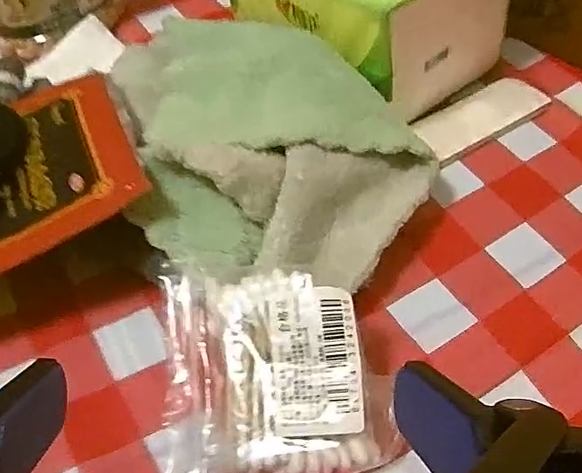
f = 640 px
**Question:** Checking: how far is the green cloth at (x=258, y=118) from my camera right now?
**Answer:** 276 mm

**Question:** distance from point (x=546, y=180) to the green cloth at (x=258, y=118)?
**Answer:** 144 mm

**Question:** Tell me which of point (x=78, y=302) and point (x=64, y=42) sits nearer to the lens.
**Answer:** point (x=78, y=302)

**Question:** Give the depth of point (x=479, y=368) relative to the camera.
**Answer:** 242 mm

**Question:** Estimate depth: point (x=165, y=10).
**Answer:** 422 mm

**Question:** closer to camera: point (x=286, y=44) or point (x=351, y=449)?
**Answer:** point (x=351, y=449)

